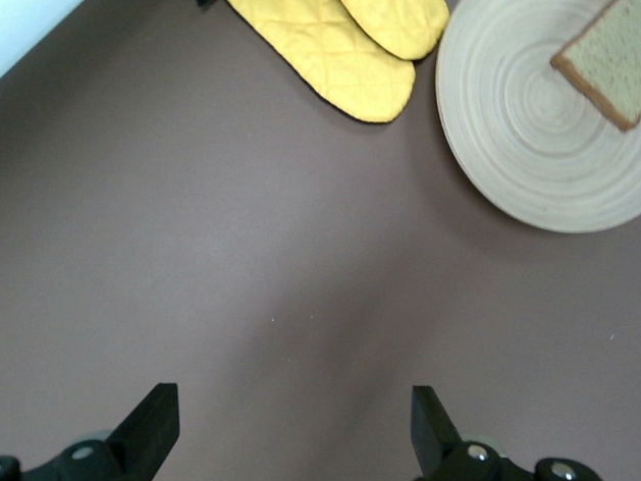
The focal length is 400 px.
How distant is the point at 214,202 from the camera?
15.48 inches

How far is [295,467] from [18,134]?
0.421 metres

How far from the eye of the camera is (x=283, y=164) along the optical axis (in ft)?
1.322

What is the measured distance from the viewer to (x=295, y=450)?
394 millimetres

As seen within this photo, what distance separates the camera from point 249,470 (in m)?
0.388

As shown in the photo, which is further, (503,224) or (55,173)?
(503,224)

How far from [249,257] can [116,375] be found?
0.557ft

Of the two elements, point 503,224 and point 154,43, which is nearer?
point 154,43

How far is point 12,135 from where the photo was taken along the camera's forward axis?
374 millimetres

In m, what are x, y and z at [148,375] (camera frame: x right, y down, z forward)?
(-0.167, 0.131, 0.380)

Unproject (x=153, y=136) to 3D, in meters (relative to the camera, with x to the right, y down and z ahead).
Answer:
(-0.165, -0.103, 0.389)

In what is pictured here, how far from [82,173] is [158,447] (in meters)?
0.333

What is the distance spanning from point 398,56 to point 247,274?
26.6 cm

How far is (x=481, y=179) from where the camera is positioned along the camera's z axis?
395 millimetres

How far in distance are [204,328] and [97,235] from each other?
0.136m

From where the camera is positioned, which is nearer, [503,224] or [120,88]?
[120,88]

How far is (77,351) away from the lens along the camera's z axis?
374 millimetres

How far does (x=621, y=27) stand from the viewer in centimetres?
40.0

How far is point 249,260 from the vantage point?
1.296 ft

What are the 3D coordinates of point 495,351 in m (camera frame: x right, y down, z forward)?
(0.191, 0.120, 0.426)
